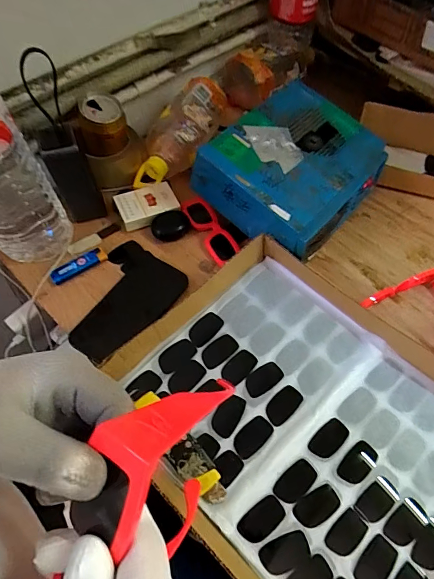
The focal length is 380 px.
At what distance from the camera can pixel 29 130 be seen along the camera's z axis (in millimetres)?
591

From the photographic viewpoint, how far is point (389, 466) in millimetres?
392

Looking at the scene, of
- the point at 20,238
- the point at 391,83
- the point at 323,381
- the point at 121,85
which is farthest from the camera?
the point at 391,83

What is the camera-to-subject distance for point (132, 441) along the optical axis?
192mm

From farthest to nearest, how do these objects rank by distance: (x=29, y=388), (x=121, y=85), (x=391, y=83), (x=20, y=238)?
(x=391, y=83), (x=121, y=85), (x=20, y=238), (x=29, y=388)

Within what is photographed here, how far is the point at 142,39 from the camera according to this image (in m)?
0.630

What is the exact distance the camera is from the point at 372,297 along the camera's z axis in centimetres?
49.5

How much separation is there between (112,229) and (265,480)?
436 millimetres

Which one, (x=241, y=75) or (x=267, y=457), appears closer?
(x=267, y=457)

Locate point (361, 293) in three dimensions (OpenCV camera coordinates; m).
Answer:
(0.213, 0.007, 0.538)

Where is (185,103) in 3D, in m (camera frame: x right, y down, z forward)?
(-0.045, -0.286, 0.620)

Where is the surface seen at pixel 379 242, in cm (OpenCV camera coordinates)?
(26.2, -7.4, 58.8)

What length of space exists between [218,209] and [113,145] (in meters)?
0.192

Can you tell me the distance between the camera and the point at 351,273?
56.0cm

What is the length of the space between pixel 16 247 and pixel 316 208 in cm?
41.2

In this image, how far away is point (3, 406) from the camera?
198mm

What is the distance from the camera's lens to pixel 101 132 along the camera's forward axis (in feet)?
1.949

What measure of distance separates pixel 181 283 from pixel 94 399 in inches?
14.72

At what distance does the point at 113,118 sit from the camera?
58.6 cm

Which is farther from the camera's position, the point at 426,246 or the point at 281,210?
the point at 426,246

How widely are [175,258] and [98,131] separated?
210 mm

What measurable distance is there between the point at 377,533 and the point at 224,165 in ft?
1.524

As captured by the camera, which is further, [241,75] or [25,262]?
[241,75]
